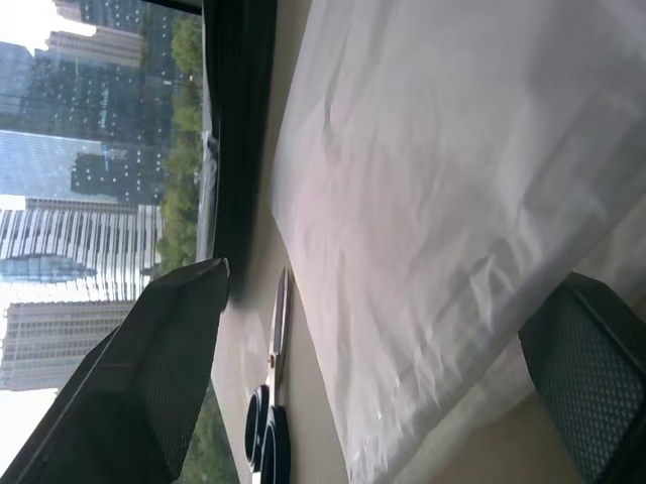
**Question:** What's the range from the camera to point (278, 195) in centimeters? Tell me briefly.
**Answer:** It's about 28.4 cm away.

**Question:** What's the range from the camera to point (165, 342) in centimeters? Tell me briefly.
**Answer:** It's about 6.5 cm away.

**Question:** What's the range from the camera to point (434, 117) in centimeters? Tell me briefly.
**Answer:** It's about 11.3 cm away.

